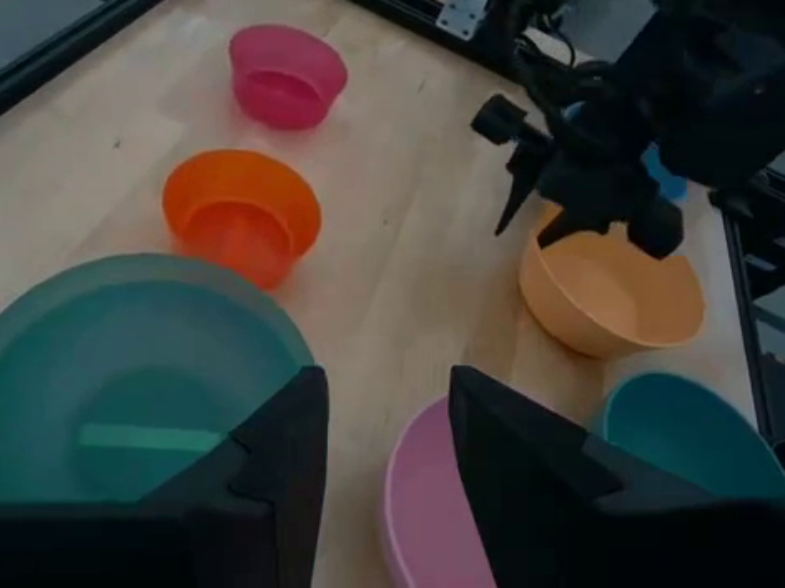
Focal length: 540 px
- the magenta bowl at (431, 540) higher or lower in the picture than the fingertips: lower
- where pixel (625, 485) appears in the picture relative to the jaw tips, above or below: below
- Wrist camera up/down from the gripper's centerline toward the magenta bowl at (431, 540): down
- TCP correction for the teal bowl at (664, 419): right by 0.243 meters, down by 0.183 meters
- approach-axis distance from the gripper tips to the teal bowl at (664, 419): 0.269 meters
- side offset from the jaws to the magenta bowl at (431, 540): right by 0.046 meters
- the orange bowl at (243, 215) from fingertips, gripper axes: left by 0.096 meters, down by 0.037 meters, forward by 0.351 meters
